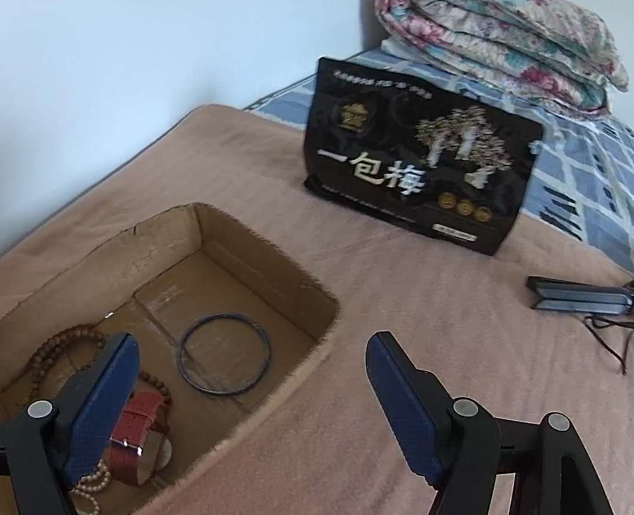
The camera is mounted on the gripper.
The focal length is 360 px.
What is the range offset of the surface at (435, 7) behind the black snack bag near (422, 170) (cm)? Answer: Approximately 40.2 cm
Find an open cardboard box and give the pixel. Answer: (156, 250)
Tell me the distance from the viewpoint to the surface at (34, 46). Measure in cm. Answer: Approximately 24.1 cm
